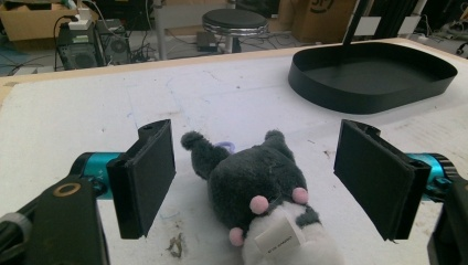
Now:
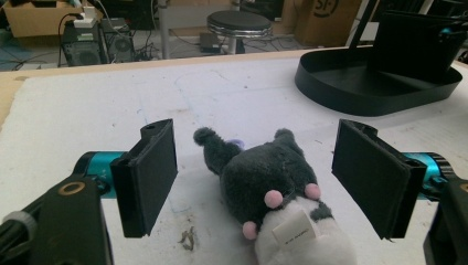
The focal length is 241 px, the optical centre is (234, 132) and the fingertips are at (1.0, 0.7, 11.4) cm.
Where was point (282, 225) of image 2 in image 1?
[265, 233]
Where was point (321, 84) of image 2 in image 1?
[313, 82]
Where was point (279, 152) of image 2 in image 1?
[266, 156]
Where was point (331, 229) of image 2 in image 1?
[317, 234]
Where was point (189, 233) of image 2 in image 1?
[177, 240]
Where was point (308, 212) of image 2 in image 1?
[293, 218]
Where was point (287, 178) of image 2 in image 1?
[274, 182]
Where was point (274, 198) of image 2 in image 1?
[259, 204]
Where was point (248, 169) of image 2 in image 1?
[234, 174]
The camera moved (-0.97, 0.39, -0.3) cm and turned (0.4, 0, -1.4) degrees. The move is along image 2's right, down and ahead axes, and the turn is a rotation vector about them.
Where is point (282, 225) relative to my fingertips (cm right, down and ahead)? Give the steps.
Same point in image 1: (265, 233)
Lens distortion: small
Corrected for the turn = (265, 233) rotated by (-0.4, 0, 1.4) degrees = (263, 236)
Shift in x = 263 − 282 = -19 px
Pixels from centre = 263 − 234 = 29 px
Depth = (focal length × move right − pixels from centre × move ahead) ÷ shift = (241 × (-0.97) − 29 × (-0.3)) ÷ (-19) = (-233.77 − (-8.7)) ÷ (-19) = -225.07 ÷ (-19) = 11.8 cm
Right of the camera = (x − centre x) × depth ÷ focal length = (282 − 234) × 11.8 ÷ 241 = 2.4 cm
Down from the camera = (y − centre y) × depth ÷ focal length = (225 − 132) × 11.8 ÷ 241 = 4.6 cm
From the fingertips = (right, down, depth) − fingertips = (2.4, 4.6, 11.8) − (1.0, 0.7, 11.4) = (1.4, 3.9, 0.4) cm
Between the fingers? no
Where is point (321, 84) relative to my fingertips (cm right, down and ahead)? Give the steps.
Same point in image 1: (313, 82)
Lens distortion: small
Corrected for the turn = (313, 82) rotated by (-0.4, 0, 1.4) degrees = (314, 86)
Shift in x = 314 − 321 = -7 px, too small to triangulate
Depth ≈ 31.1 cm
Right of the camera ≈ 11.4 cm
Down from the camera ≈ -6.3 cm
From the fingertips = (right, down, depth) − fingertips = (11.4, -6.3, 31.1) − (1.0, 0.7, 11.4) = (10.4, -7.0, 19.7) cm
Between the fingers? no
